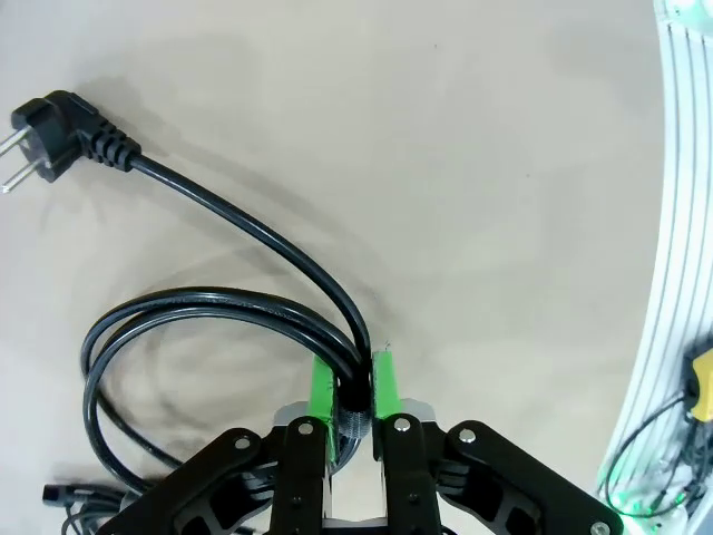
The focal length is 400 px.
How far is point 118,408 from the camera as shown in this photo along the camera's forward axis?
181 millimetres

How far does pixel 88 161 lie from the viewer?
0.141 m

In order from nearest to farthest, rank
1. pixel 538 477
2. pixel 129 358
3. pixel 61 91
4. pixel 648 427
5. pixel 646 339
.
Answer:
pixel 538 477 → pixel 61 91 → pixel 129 358 → pixel 646 339 → pixel 648 427

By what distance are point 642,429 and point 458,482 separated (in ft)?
1.586

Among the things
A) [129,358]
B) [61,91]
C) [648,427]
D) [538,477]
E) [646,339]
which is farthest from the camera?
[648,427]

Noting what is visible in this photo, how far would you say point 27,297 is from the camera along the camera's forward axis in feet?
0.521

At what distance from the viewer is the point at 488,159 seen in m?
0.150

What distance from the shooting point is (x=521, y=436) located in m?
0.199

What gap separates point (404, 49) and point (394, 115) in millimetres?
26

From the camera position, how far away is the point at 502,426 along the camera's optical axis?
19.5cm

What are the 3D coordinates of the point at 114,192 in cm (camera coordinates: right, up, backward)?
(-10.1, 3.5, -14.6)

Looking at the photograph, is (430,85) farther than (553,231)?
No

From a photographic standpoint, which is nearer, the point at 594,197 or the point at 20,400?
the point at 594,197

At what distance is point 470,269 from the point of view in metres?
0.165

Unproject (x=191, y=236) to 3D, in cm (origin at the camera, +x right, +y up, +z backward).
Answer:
(-6.7, 1.6, -15.5)

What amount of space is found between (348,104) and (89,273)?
135mm

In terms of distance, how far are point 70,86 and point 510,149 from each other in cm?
18.9

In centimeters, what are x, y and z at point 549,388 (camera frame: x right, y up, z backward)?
(10.1, -5.9, -18.9)

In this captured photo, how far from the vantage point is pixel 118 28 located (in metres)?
0.123

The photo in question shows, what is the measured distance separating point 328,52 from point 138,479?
0.232 m

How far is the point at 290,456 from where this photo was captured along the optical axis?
0.092m

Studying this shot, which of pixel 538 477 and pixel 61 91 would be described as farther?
pixel 61 91
